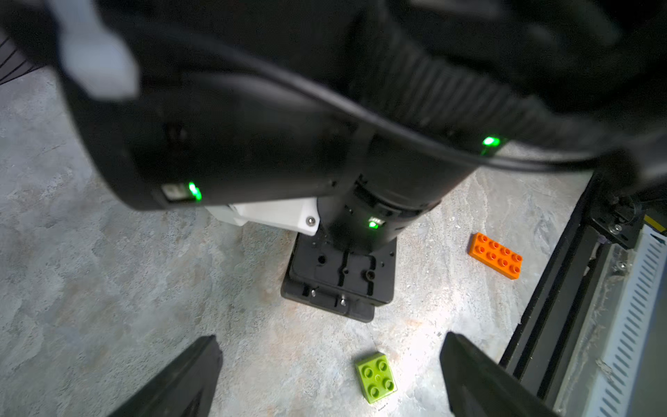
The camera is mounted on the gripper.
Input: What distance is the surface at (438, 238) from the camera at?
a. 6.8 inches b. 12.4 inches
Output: b
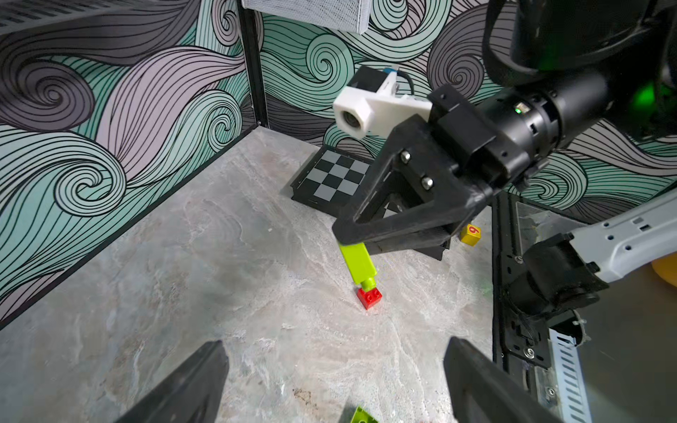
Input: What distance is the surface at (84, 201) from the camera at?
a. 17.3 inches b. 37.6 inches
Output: a
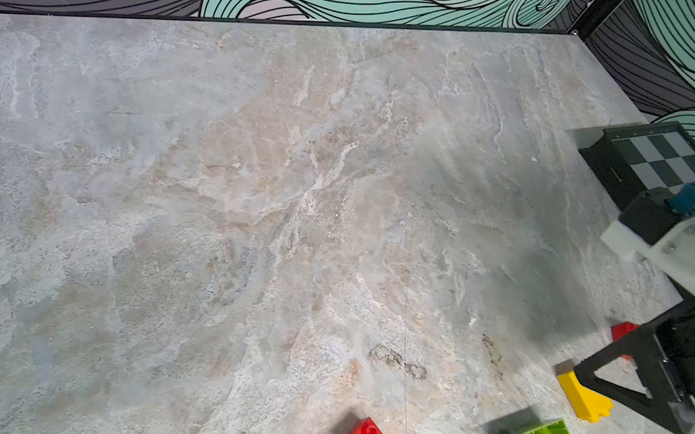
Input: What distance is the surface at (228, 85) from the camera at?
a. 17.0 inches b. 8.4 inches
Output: a
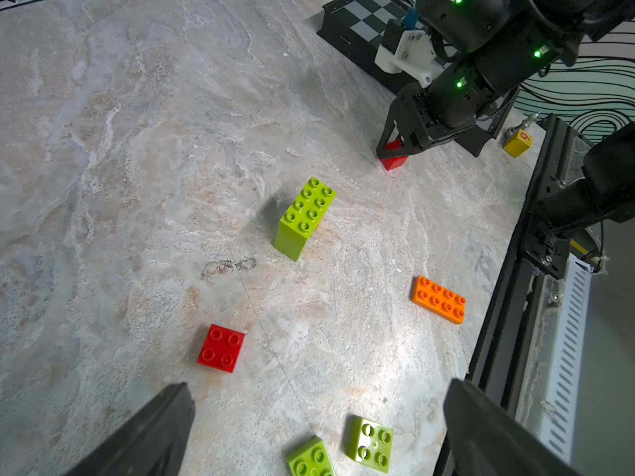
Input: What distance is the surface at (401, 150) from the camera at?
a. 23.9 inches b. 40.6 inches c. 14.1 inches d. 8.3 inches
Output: c
